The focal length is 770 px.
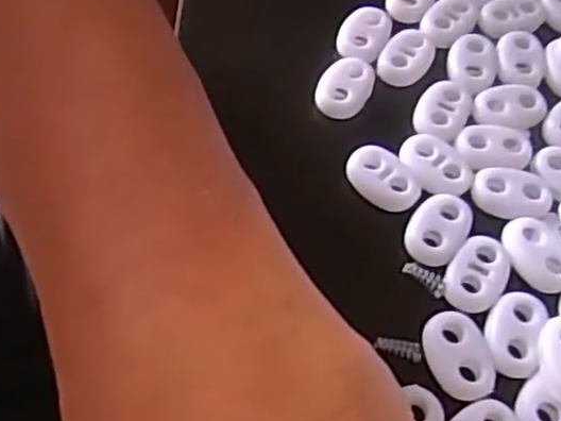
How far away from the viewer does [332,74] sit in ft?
0.774

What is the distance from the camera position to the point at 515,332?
0.200 m

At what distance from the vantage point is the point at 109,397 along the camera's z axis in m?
0.124

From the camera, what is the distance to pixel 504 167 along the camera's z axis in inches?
8.85

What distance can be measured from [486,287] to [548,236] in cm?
2.4

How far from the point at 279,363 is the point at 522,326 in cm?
9.5

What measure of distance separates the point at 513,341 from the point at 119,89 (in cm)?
11.8

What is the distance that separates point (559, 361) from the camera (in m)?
0.191

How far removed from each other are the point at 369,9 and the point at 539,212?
0.085 metres

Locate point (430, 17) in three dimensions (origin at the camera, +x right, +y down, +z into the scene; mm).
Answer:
(50, -64, 252)

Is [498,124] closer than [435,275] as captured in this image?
No

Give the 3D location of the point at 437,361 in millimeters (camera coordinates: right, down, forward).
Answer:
(39, 38, 196)

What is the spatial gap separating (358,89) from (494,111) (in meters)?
0.042

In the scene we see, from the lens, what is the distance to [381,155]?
22.2cm

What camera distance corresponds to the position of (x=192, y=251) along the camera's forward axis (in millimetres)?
138

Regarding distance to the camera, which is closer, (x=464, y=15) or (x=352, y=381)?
(x=352, y=381)

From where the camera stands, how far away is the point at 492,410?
190 millimetres

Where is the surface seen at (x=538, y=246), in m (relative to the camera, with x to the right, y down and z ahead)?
(0.070, 0.010, 0.211)

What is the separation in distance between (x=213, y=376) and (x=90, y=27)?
0.078 m

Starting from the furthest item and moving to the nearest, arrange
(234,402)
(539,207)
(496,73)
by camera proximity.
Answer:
1. (496,73)
2. (539,207)
3. (234,402)

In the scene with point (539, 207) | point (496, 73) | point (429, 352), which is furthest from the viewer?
point (496, 73)

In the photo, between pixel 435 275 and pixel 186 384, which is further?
pixel 435 275

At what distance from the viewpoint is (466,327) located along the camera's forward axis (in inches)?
7.77
